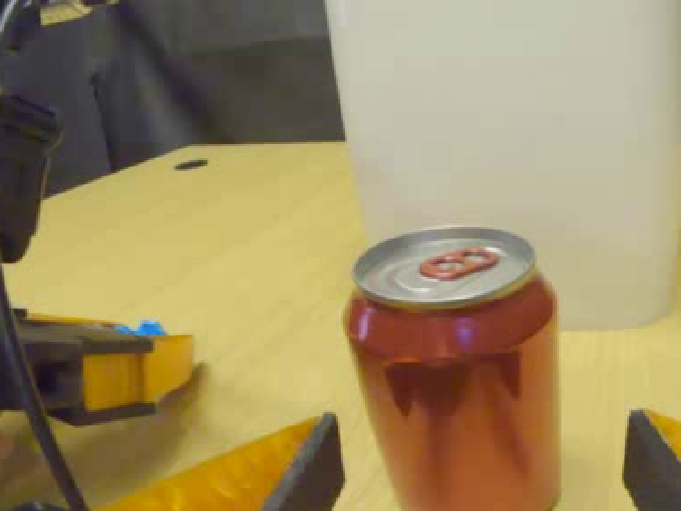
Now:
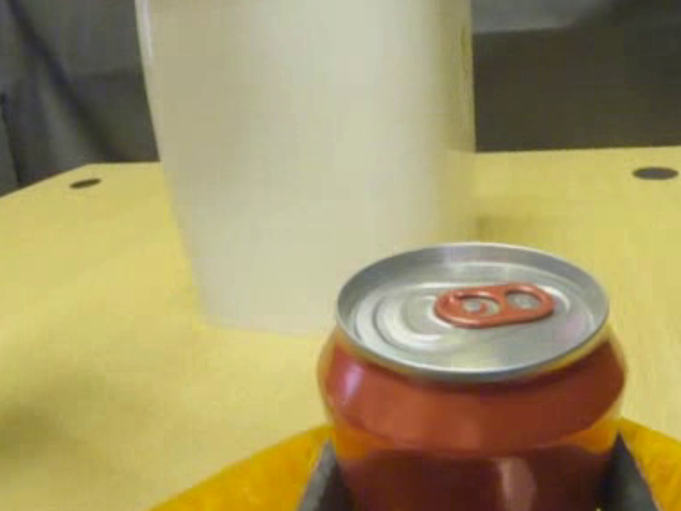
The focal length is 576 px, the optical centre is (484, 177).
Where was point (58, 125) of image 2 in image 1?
[156, 106]
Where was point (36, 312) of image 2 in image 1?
[159, 301]
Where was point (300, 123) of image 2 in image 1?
[534, 82]
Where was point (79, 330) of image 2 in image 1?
[219, 322]
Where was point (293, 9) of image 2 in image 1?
out of view
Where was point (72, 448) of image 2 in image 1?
hidden
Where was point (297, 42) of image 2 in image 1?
out of view
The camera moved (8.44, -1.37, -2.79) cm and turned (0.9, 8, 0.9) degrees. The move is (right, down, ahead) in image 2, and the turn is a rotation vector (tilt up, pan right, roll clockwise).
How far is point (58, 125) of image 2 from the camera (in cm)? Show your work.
Same point in image 1: (156, 106)
Lens distortion: too large to triangulate
Depth ≈ 93.7 cm
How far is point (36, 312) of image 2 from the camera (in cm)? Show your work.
Same point in image 1: (159, 301)
Lens distortion: too large to triangulate
Depth ≈ 35.5 cm
